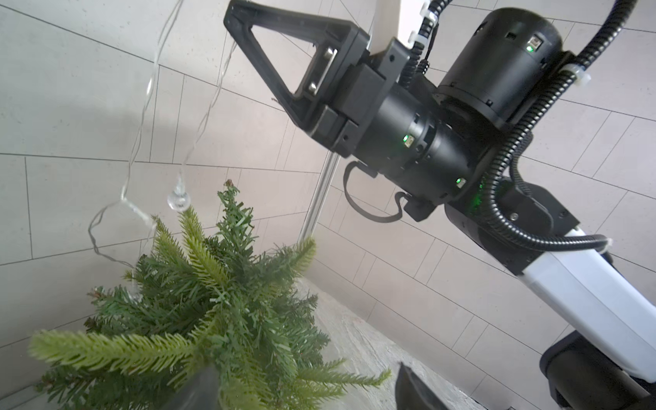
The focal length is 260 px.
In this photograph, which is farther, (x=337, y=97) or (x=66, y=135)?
(x=66, y=135)

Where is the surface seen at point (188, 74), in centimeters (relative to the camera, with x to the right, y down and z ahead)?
(-21.5, -18.5, 39.2)

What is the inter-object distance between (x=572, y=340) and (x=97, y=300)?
509mm

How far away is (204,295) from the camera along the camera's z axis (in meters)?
0.186

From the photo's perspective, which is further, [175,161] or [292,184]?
[292,184]

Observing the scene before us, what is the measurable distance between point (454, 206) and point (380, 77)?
131mm

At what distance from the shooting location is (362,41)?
18.0 centimetres

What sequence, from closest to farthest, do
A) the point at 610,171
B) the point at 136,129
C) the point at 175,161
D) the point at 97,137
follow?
the point at 97,137
the point at 136,129
the point at 175,161
the point at 610,171

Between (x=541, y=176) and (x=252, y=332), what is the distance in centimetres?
73.2

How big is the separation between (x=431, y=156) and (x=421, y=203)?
5.1 centimetres

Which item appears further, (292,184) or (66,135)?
(292,184)

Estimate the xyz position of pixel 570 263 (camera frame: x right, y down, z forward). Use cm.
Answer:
(20.6, 4.8, 23.7)

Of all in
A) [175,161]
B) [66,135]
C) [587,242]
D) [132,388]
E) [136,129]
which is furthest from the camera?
[175,161]

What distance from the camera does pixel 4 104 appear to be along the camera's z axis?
9.94 inches

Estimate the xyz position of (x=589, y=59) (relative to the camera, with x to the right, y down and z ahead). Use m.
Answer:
(0.179, -0.093, 0.203)

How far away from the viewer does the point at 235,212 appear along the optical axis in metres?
0.202

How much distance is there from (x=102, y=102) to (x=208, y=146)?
0.544 ft

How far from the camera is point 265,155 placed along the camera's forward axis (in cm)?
59.3

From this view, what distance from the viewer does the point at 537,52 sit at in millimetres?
204

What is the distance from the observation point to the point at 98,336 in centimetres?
11.1

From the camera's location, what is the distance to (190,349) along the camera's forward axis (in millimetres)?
144

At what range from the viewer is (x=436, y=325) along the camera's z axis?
0.768m

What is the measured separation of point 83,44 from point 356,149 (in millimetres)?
338
